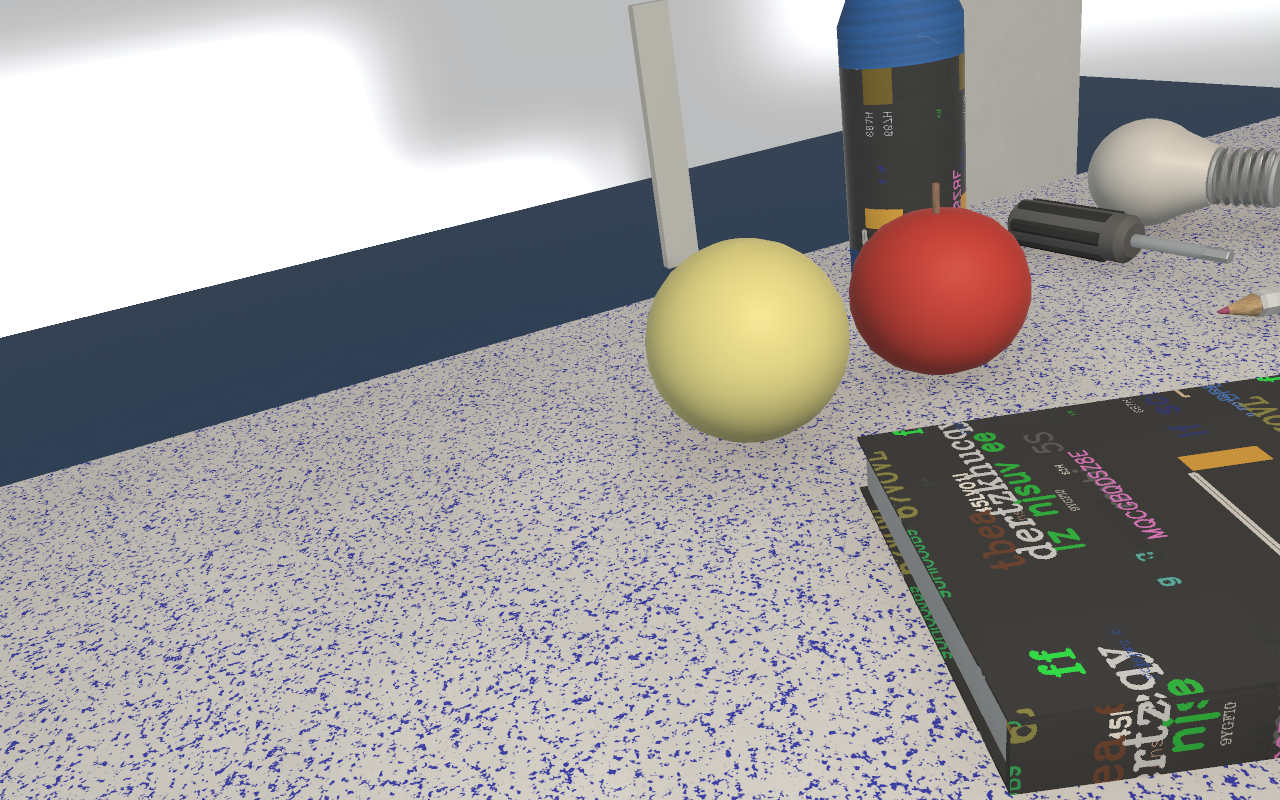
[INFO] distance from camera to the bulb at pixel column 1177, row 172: 44.9cm
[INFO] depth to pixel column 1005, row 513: 24.7cm
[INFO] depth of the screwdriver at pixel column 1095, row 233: 43.6cm
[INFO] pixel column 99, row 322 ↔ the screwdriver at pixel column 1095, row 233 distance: 436.9cm
